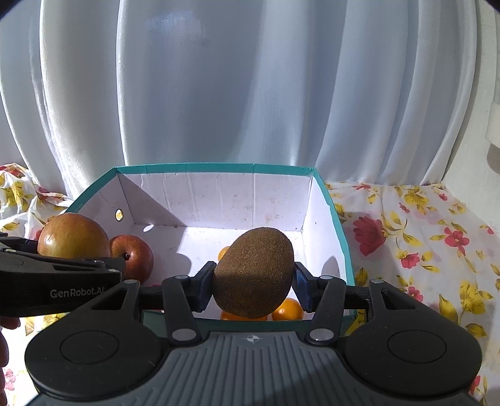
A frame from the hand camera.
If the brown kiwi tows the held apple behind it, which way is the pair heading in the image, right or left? right
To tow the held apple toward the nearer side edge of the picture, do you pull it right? no
